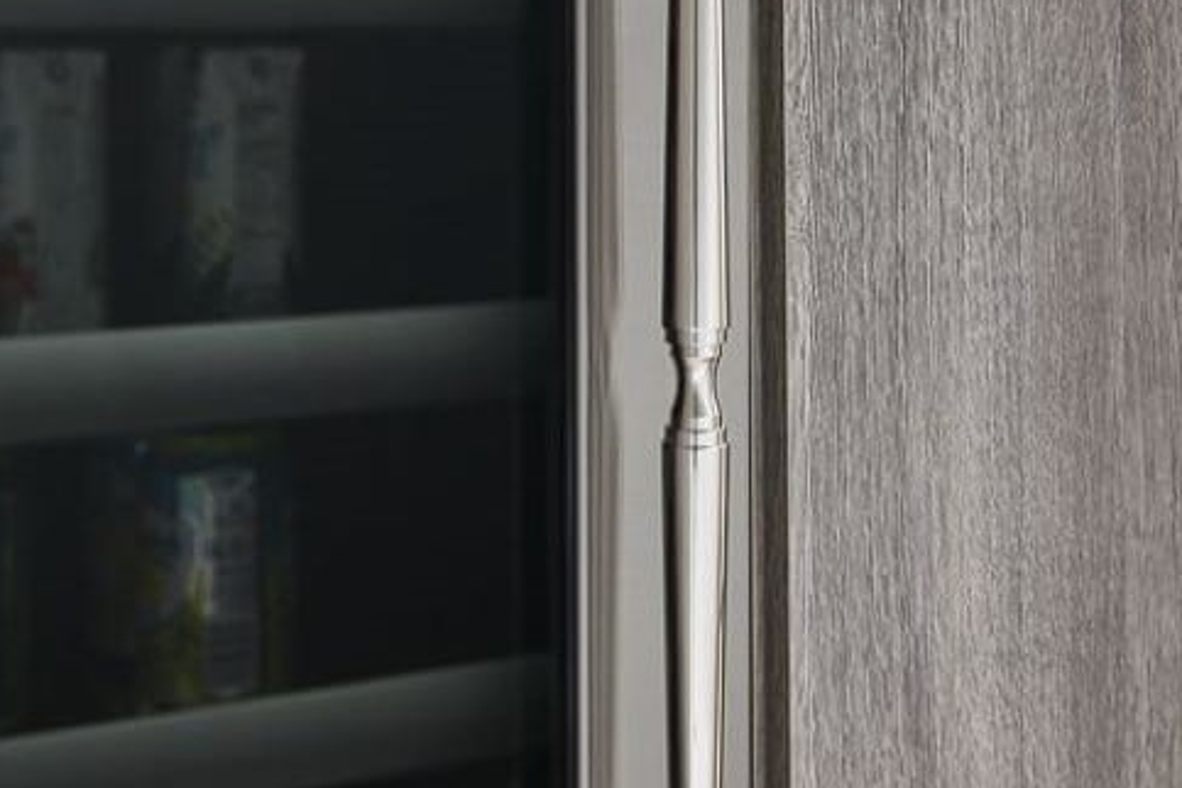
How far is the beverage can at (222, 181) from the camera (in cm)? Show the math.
Edges: (231, 46), (231, 317)
Physical size ≈ 9.5 cm
Size in pixels = 317 - 46 = 271 px
Focal length ≈ 2000 px
Distance = focal length * physical size / size in pixels = 2000 * 9.5 / 271 = 70.1 cm
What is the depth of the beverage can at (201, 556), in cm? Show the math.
Edges: (187, 435), (187, 708)
Physical size ≈ 9.6 cm
Size in pixels = 708 - 435 = 273 px
Distance = focal length * physical size / size in pixels = 2000 * 9.6 / 273 = 70.3 cm
